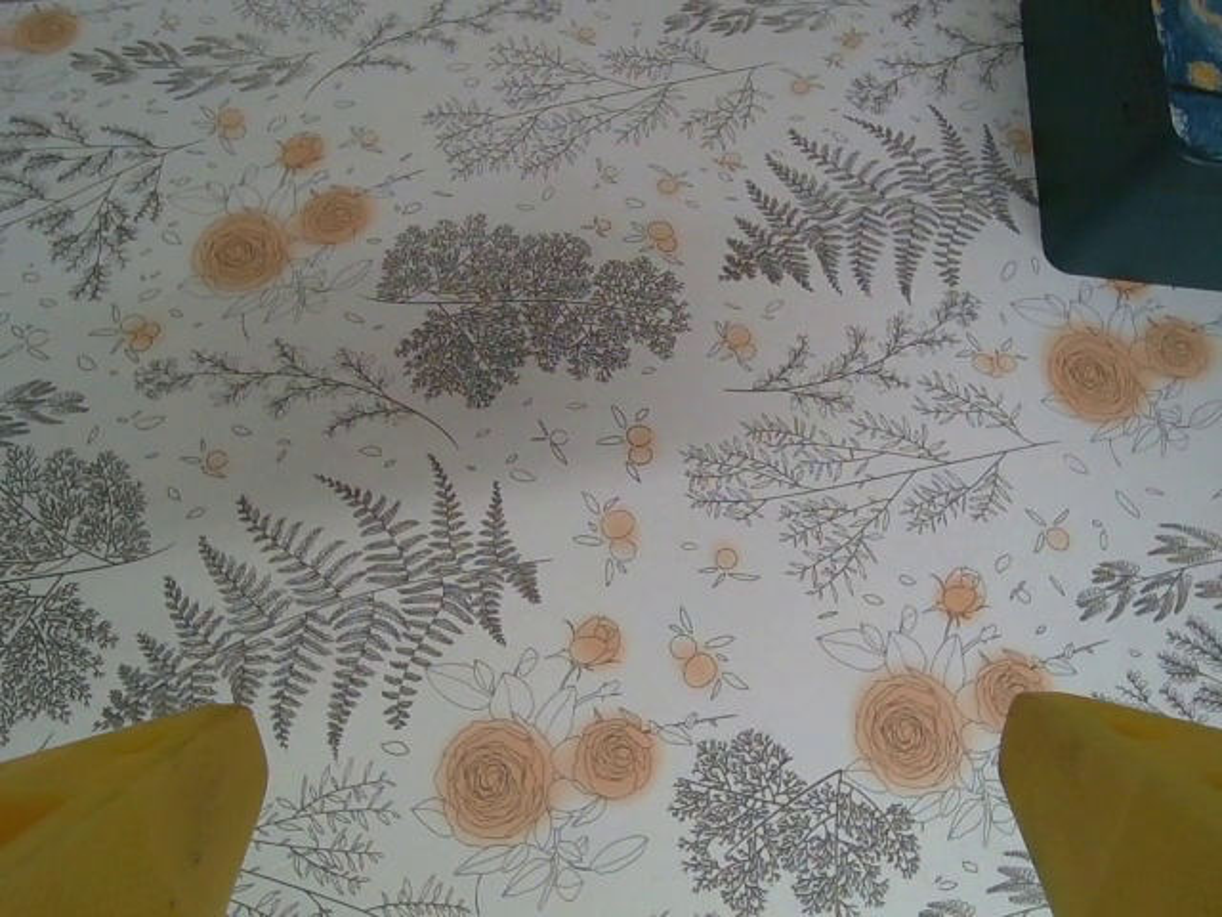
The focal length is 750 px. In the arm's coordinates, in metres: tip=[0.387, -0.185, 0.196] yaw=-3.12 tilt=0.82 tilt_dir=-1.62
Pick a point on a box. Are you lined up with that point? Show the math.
Box: at (1117, 163)
Where the gripper would land if lowered vertically: (595, 739)
Gap right in the image: about 0.201 m
Gap up in the image: about 0.206 m
Image right, in the arm's axes = (cos(yaw), sin(yaw)) = (cos(-3.12), sin(-3.12)) = (-1.000, -0.022)
Image up, in the arm's axes = (-sin(yaw), cos(yaw)) = (0.022, -1.000)
Move = gap right * image right + gap up * image up = 0.201 * (-1.000, -0.022) + 0.206 * (0.022, -1.000) = (-0.196, -0.210) m
Goal = tip + move = (0.387, -0.185) + (-0.196, -0.210) = (0.191, -0.395) m
Length of the move = sqrt((-0.196)^2 + (-0.210)^2) = 0.287 m
Lined up (within 0.02 m)? 0.287 >= 0.02, so no
